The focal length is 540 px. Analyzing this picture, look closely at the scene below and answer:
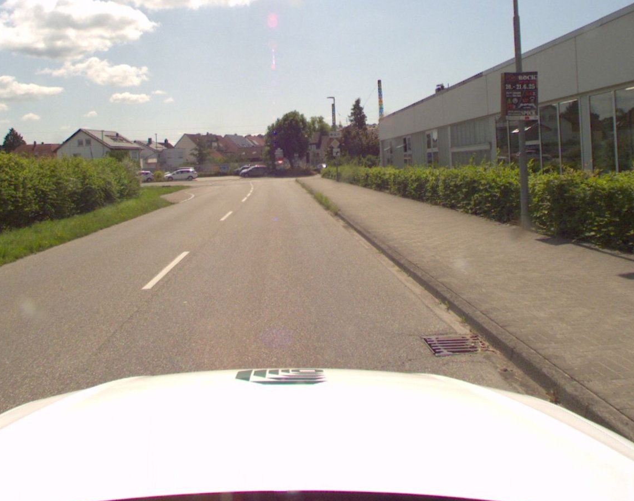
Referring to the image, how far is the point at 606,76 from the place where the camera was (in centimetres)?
1206

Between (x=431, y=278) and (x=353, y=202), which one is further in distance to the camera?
(x=353, y=202)

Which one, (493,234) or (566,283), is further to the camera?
(493,234)

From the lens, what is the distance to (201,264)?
867 centimetres

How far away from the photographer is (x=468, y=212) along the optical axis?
13439mm

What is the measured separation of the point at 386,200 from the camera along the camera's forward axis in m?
19.5

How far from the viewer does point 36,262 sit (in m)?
10.1

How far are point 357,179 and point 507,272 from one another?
26.2 metres

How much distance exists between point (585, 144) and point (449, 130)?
1036 centimetres

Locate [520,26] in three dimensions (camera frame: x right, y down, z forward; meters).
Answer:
(3.74, -4.09, 9.77)

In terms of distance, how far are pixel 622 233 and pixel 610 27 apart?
6.37 m

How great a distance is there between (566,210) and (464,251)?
2.07 m

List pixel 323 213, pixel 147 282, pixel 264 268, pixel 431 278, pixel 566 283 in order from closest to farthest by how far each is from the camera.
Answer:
pixel 566 283
pixel 431 278
pixel 147 282
pixel 264 268
pixel 323 213

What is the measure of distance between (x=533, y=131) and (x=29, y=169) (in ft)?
54.6

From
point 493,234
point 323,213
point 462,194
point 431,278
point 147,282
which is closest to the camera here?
point 431,278

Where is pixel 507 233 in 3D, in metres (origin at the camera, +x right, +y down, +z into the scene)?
(3.27, -0.33, 9.74)

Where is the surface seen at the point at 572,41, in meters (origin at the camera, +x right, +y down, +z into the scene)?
(6.24, -5.07, 13.11)

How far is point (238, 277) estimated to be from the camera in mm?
7486

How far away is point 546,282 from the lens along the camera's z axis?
6.27 m

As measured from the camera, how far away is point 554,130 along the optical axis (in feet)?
61.3

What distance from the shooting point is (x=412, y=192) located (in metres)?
19.0

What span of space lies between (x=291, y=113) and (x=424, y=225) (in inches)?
2561

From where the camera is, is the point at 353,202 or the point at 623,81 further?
the point at 353,202
